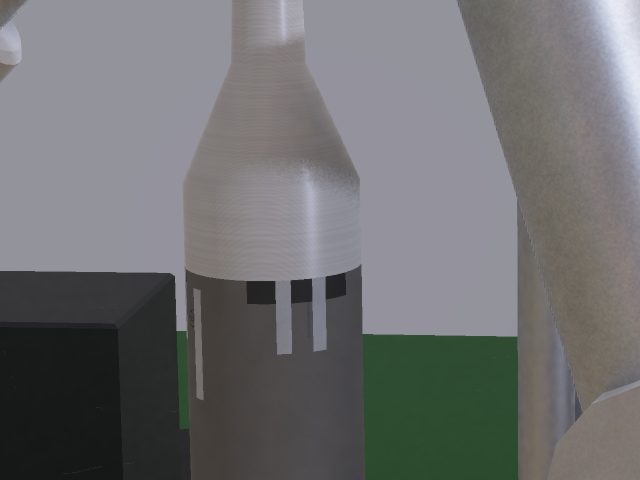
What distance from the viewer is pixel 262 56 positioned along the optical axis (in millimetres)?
979

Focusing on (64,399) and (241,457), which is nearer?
(241,457)

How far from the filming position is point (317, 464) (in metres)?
0.993

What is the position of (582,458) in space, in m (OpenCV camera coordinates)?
(0.070, 0.058, 0.626)

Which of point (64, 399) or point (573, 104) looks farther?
point (64, 399)

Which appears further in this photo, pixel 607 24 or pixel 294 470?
pixel 294 470

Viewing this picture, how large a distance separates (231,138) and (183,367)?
14.179 ft

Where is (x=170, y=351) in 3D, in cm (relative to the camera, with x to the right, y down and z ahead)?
(-14.4, 10.8, 226.7)

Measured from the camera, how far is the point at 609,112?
621 millimetres

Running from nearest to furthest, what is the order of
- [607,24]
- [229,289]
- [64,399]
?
[607,24], [229,289], [64,399]

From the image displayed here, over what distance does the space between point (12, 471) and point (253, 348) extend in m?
1.156

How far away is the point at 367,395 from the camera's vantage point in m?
4.997

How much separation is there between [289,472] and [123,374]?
3.618 ft

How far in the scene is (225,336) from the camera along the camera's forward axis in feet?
3.228

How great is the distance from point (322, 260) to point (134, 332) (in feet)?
3.792

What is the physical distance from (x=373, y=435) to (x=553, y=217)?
13.353 feet

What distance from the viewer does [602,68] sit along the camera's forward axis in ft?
2.035

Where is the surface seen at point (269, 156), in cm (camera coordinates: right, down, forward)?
(-2.1, -3.4, 97.1)

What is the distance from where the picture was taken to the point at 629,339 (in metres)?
0.626

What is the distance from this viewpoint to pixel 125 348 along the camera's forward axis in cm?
208.7

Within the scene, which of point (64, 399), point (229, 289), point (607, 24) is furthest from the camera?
point (64, 399)

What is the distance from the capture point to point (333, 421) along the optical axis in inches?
39.14
